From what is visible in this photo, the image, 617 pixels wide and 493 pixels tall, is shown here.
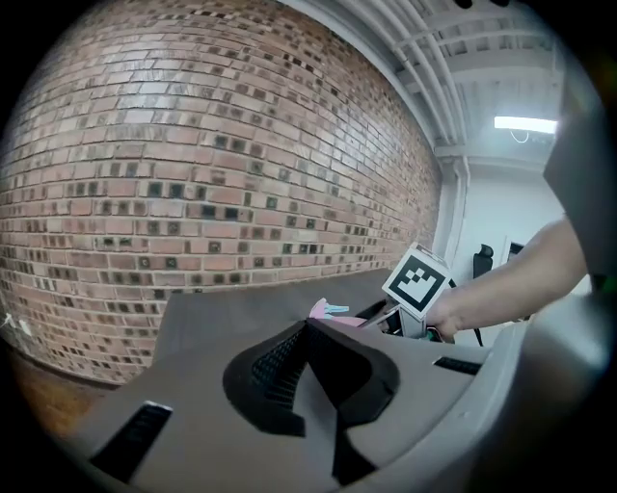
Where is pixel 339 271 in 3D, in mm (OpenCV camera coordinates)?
(189, 157, 859)

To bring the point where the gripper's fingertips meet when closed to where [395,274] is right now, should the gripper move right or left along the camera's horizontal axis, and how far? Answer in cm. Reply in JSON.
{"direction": "right", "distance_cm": 9.8}

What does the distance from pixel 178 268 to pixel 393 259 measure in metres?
1.557

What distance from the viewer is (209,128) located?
1.159 feet

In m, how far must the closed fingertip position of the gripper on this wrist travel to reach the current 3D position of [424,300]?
0.127

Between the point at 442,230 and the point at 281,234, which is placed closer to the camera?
the point at 281,234

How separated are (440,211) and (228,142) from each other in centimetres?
329.2

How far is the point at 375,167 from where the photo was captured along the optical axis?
33.00 inches

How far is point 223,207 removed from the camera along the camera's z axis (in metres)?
0.452

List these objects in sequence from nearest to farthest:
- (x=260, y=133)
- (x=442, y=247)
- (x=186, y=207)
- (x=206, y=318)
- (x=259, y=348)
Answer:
(x=259, y=348) → (x=206, y=318) → (x=186, y=207) → (x=260, y=133) → (x=442, y=247)

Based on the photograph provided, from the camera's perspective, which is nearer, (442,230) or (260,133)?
(260,133)

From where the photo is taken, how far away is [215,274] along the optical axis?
19.03 inches

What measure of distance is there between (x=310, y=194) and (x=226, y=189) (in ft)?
1.145

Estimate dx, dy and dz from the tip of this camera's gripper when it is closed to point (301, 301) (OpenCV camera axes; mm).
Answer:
(-31, 128, 335)

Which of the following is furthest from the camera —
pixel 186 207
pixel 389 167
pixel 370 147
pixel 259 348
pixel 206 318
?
pixel 389 167

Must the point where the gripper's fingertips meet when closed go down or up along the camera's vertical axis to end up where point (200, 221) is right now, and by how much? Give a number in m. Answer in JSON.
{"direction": "up", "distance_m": 0.131}

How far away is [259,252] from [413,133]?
1835mm

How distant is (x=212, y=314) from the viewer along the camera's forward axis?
300mm

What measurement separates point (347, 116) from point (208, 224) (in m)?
0.866

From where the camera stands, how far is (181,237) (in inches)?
15.52

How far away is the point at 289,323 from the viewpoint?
0.338 m

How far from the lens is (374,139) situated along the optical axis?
2.565ft

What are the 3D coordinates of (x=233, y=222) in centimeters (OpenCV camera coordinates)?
(-26.7, -8.0, 48.4)

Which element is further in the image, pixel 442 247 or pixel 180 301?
pixel 442 247

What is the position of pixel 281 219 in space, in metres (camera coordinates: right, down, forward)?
(-0.108, -0.107, 0.583)

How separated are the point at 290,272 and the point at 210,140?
613mm

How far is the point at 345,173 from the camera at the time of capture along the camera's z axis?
712 mm
